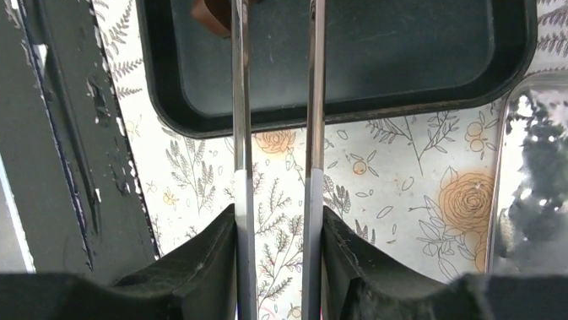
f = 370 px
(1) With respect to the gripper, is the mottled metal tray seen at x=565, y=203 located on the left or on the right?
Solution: right
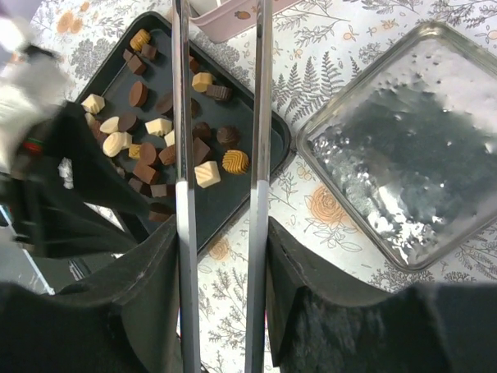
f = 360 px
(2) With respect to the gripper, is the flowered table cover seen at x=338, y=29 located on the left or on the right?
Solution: right
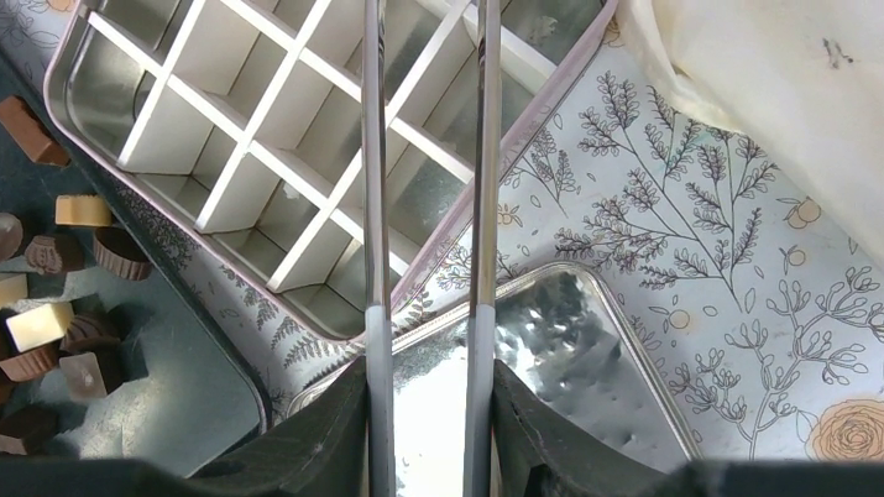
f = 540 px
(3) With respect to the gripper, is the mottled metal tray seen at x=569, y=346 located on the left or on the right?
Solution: right
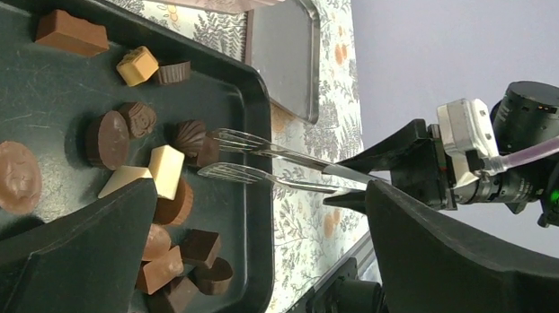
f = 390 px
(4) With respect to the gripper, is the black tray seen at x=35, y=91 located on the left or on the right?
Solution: left
